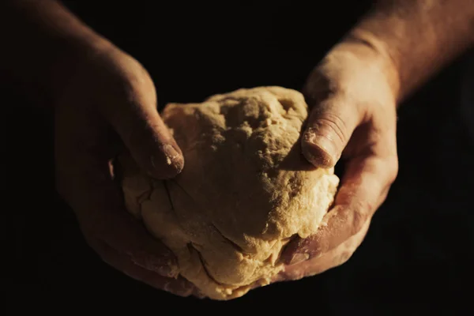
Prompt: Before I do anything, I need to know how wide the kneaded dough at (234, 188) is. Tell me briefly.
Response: Maybe 13.9 cm.

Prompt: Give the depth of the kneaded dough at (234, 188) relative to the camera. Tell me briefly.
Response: It's roughly 42.5 cm from the lens.

